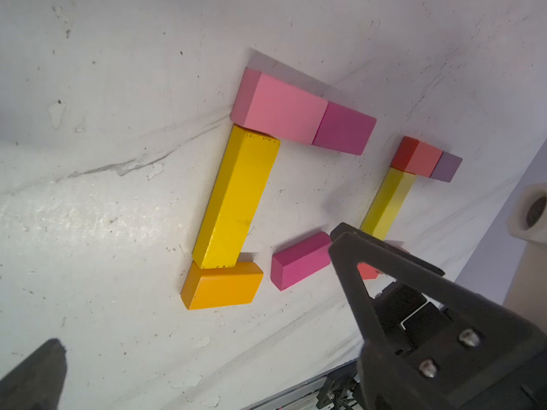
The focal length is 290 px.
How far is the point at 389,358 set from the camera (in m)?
0.09

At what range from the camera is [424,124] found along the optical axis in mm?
325

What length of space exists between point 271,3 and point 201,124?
7.1 cm

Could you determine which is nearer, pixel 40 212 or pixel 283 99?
pixel 40 212

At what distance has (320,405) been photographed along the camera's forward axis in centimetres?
52.5

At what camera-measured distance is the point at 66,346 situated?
6.63 inches

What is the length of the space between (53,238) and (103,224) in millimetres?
25

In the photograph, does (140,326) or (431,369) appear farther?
(140,326)

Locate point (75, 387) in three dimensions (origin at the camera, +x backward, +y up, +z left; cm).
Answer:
(-18.8, -11.9, 13.8)

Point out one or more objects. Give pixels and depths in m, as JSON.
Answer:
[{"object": "purple block", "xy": [445, 166], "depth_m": 0.366}, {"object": "magenta block", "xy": [343, 130], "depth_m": 0.221}, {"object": "light pink block", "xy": [279, 112], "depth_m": 0.175}, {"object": "red block", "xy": [416, 156], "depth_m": 0.311}]

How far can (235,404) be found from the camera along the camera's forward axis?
0.35 m

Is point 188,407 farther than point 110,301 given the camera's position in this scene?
Yes

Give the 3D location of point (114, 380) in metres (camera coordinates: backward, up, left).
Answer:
(-0.209, -0.124, 0.120)

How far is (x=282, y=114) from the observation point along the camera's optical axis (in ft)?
0.58

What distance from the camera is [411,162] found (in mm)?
310

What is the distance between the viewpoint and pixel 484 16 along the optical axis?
0.30 meters

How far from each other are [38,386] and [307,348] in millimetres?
364

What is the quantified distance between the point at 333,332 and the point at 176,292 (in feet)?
0.93
